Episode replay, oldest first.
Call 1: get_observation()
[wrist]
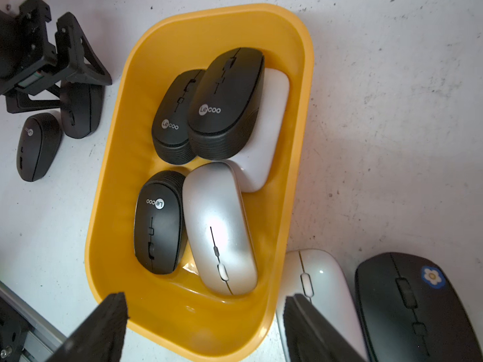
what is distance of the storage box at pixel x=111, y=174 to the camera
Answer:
The storage box at pixel x=111, y=174 has a depth from the camera of 19.7 cm.
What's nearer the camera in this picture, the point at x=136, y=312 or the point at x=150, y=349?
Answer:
Of the point at x=136, y=312 and the point at x=150, y=349, the lower depth value goes to the point at x=136, y=312.
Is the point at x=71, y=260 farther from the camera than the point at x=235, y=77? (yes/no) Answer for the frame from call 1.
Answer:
yes
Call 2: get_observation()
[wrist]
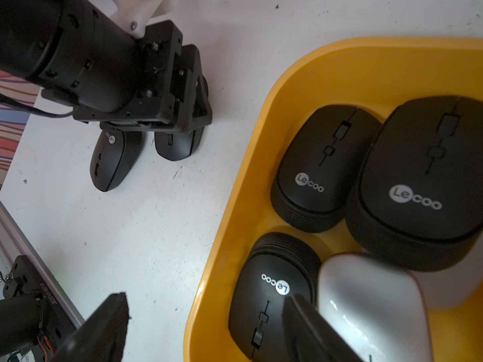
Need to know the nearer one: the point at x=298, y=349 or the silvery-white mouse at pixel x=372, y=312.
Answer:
In the depth comparison of the point at x=298, y=349 and the silvery-white mouse at pixel x=372, y=312, the closer one is the point at x=298, y=349.
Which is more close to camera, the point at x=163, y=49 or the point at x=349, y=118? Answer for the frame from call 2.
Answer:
Comparing the point at x=163, y=49 with the point at x=349, y=118, the nearer to the camera is the point at x=163, y=49.
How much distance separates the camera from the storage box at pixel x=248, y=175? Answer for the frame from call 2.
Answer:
The storage box at pixel x=248, y=175 sits 16.5 cm from the camera.
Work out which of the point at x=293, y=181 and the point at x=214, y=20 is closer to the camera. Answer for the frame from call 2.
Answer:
Of the point at x=214, y=20 and the point at x=293, y=181, the one nearer the lens is the point at x=293, y=181.
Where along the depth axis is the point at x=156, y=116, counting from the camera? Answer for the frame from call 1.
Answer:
The point at x=156, y=116 appears at a camera distance of 22.4 cm.
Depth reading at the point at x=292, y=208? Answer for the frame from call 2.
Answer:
The point at x=292, y=208 has a depth from the camera of 18.0 cm.
